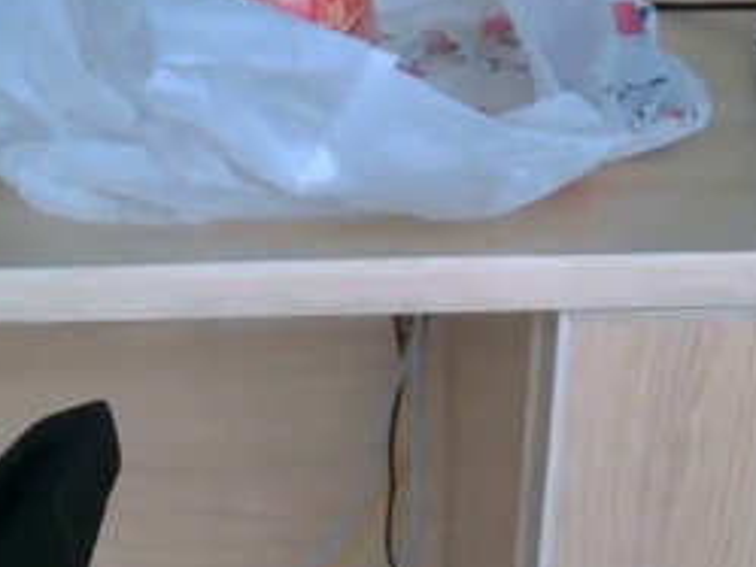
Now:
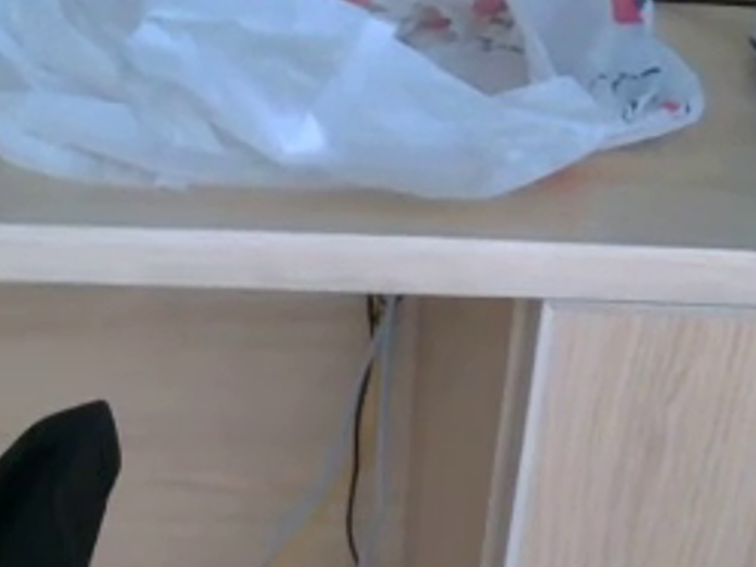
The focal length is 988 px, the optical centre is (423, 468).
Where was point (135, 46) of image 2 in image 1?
[150, 92]
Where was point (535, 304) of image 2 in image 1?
[552, 316]
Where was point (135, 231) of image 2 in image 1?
[159, 268]
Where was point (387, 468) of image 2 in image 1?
[422, 486]
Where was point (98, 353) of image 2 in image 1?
[140, 388]
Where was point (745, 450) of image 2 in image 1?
out of view
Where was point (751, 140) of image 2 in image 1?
out of view
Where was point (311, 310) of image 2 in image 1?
[339, 335]
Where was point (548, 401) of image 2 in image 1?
[570, 411]
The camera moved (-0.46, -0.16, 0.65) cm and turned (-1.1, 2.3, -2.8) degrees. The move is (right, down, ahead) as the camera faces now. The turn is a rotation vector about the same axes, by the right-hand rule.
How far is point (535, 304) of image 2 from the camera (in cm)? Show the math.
Match in image 1: (552, 316)
Lens distortion: small
Without the rotation = (552, 316) rotated by (1.1, -2.3, 2.8) degrees = (520, 303)
Disparity in x = 520 - 535 = -15 px
Pixels from centre = 520 - 423 = 97 px
Depth = (focal length · move right - pixels from centre · move ahead) / disparity = (988 · (-0.46) - 97 · 0.65) / (-15) = (-454.48 - 63.05) / (-15) = -517.53 / (-15) = 34.5 cm
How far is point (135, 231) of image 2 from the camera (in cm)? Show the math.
Match in image 1: (159, 268)
Lens distortion: small
Without the rotation = (159, 268) rotated by (1.1, -2.3, 2.8) degrees = (126, 232)
Disparity in x = 126 - 135 = -9 px, too small to triangulate
Estimated depth ≈ 30.8 cm
